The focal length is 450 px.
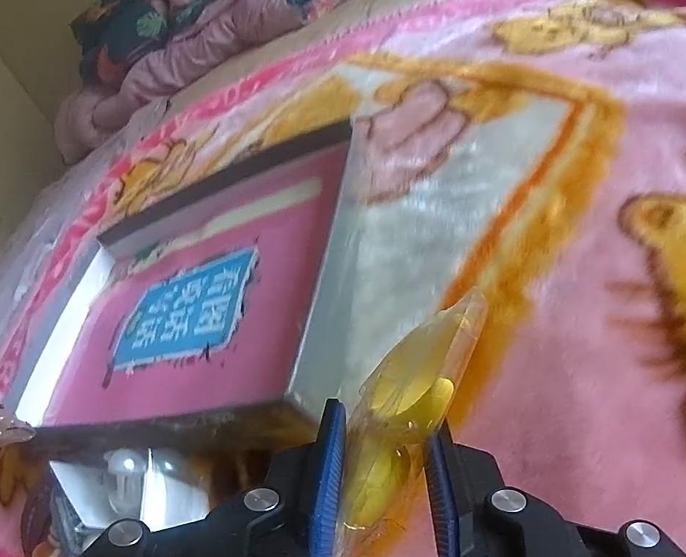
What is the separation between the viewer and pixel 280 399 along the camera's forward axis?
0.15 metres

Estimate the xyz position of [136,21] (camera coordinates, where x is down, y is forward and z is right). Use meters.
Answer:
(-0.880, 1.228, -0.720)

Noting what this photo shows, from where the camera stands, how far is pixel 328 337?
19.0 cm

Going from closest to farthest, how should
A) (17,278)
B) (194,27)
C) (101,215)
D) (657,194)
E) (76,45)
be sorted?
(657,194) < (101,215) < (17,278) < (194,27) < (76,45)

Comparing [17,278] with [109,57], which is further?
[109,57]

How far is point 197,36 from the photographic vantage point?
120.5cm

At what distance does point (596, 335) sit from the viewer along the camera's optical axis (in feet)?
0.48

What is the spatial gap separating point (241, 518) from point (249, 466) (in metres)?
0.14

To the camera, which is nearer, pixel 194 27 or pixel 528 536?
pixel 528 536

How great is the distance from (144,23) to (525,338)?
1.58 metres

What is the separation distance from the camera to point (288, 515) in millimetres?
71

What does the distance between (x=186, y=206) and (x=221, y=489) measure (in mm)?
265

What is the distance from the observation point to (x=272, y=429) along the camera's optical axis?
0.571 feet

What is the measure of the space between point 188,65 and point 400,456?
57.10 inches

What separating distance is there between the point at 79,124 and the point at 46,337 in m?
1.44

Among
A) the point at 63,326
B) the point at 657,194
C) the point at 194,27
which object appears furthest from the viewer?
the point at 194,27

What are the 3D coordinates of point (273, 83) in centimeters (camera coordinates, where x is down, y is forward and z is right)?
(-30.1, 64.1, -11.1)

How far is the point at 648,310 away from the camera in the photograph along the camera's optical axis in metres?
0.14

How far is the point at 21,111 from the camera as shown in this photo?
2202mm

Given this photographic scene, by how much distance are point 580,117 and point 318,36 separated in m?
0.80

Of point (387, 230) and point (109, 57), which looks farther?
point (109, 57)

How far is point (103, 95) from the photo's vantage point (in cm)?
137.5

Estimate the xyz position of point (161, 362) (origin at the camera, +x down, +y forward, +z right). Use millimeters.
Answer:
(52, 269, -118)
